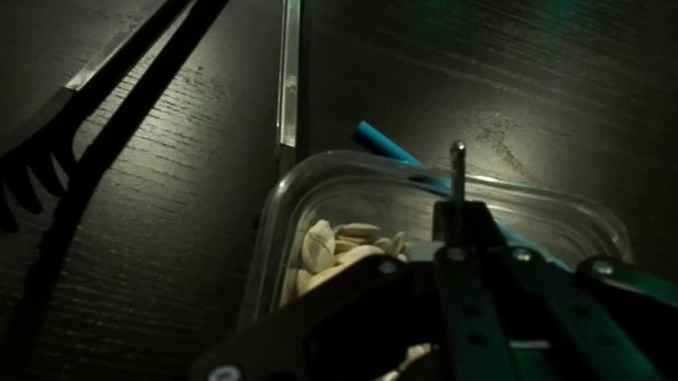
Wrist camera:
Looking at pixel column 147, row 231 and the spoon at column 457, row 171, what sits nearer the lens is the spoon at column 457, row 171.
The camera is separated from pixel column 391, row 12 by 30.0 centimeters.
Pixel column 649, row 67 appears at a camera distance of 31.5 centimeters.
